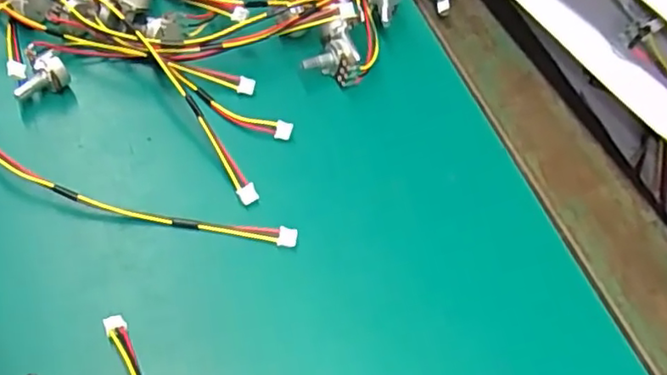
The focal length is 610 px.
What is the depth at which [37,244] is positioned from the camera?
23.2cm

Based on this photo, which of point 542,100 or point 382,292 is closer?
point 382,292

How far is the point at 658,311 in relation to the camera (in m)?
0.260

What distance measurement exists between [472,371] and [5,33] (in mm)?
260

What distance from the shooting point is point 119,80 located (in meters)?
0.281

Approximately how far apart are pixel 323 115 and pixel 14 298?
15.5 cm

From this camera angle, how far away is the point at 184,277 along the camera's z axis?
0.762 ft

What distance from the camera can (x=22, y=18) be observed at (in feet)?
0.888

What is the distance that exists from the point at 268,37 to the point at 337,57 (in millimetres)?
34

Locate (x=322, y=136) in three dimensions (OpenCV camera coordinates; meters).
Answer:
(-0.006, -0.023, 0.279)

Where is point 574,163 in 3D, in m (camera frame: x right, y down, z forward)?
(0.105, -0.011, 0.289)

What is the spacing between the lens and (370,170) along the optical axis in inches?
10.58

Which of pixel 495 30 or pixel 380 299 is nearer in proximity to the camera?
pixel 380 299

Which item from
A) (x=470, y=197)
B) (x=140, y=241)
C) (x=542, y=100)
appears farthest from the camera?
(x=542, y=100)

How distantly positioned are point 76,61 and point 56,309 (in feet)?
0.401

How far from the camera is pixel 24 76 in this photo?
0.832ft

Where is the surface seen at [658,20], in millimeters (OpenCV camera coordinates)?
(129, -67, 269)

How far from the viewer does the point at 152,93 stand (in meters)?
0.280

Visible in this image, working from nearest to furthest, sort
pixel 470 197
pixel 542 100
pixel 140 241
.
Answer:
pixel 140 241 < pixel 470 197 < pixel 542 100

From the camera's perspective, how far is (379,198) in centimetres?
26.2

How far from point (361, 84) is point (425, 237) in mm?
84

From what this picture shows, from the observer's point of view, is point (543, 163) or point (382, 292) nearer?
point (382, 292)

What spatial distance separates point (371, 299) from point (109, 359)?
0.101 metres
